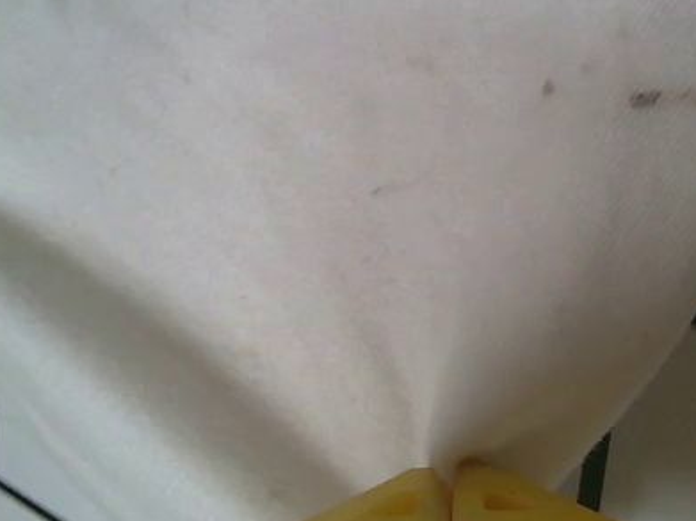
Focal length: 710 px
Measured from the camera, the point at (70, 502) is 216mm away.
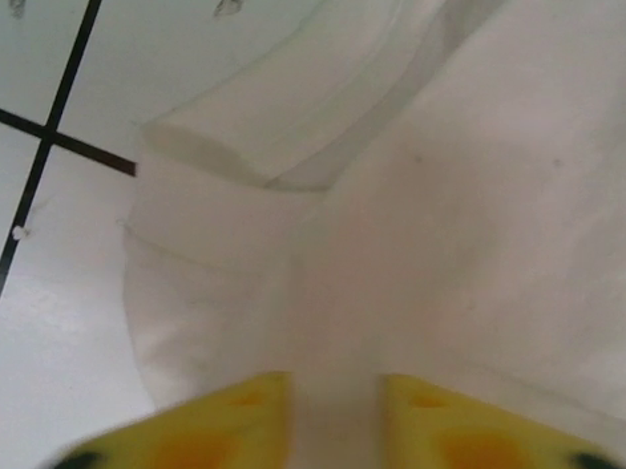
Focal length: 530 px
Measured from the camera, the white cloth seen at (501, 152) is 119mm away.
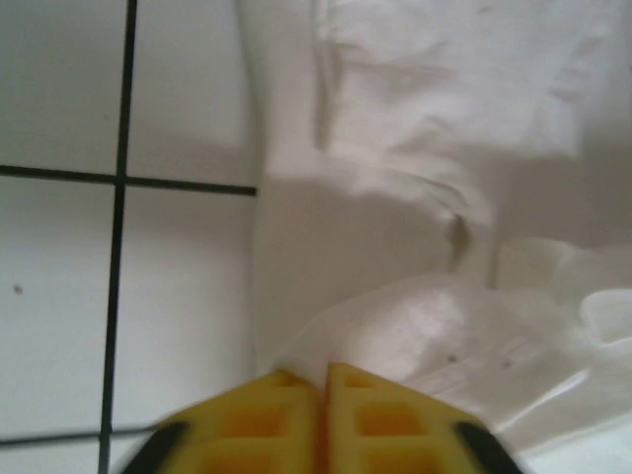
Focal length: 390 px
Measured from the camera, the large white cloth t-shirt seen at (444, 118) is 192mm away.
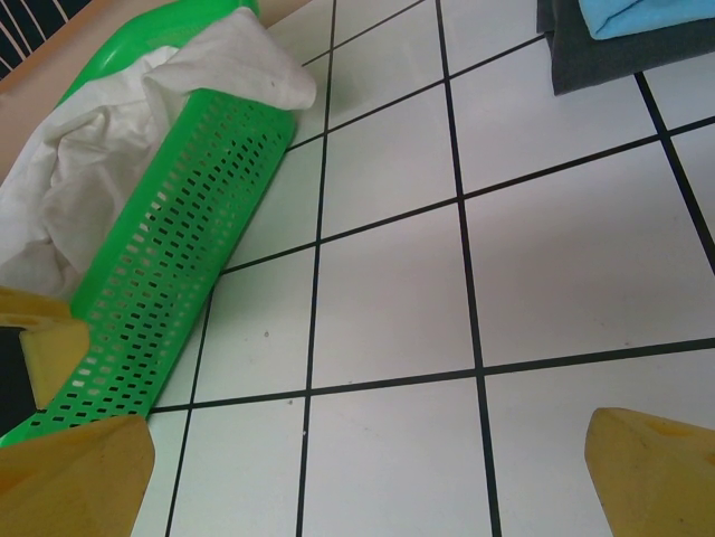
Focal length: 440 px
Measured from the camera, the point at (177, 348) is 308mm away.
